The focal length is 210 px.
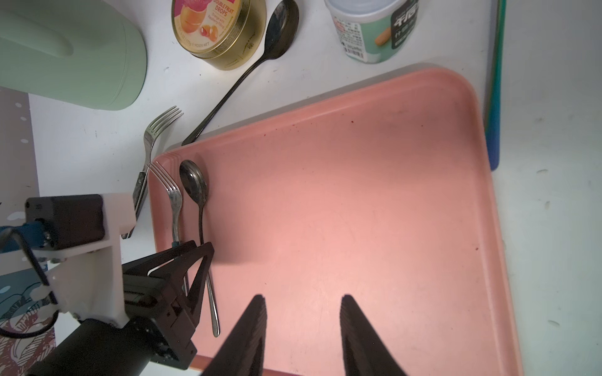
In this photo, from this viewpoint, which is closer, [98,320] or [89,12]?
[98,320]

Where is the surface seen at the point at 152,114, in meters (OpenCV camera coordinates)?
(-0.219, -0.098, 0.310)

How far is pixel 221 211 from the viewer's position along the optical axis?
263 millimetres

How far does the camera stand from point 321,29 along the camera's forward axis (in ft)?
0.697

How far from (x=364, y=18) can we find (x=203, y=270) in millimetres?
246

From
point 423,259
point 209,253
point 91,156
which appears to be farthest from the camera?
point 91,156

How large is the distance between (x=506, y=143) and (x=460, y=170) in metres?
0.035

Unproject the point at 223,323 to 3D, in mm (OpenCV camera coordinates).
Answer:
(-100, 163, 268)

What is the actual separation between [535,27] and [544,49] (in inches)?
0.65

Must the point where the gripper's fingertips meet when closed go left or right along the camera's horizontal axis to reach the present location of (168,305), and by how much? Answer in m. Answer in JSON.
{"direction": "left", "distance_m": 0.101}

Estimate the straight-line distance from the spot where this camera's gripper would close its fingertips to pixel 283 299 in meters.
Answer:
0.156

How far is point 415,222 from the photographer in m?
0.185

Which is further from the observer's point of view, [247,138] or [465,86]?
[247,138]

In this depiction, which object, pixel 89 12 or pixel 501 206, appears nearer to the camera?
pixel 501 206

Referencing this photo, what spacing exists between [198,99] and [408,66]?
24.5 centimetres

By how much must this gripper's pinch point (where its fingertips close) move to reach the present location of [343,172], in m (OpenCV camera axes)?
(0.040, -0.063, 0.111)

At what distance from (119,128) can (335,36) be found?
0.356 metres

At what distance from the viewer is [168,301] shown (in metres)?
0.159

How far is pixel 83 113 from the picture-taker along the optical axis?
0.377 m

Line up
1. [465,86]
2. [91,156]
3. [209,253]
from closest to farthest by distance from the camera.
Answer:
1. [465,86]
2. [209,253]
3. [91,156]

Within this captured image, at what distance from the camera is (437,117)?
0.579ft

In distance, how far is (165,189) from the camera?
0.292 m

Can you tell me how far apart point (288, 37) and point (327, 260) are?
0.703 ft

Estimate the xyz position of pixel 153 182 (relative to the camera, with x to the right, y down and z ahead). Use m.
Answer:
(-0.212, -0.004, 0.300)

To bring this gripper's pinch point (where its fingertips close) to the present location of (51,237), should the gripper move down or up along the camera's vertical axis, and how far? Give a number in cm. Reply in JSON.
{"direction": "up", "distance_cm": 2.3}

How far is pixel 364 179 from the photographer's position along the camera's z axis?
19.9cm

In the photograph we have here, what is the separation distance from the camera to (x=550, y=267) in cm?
15.4
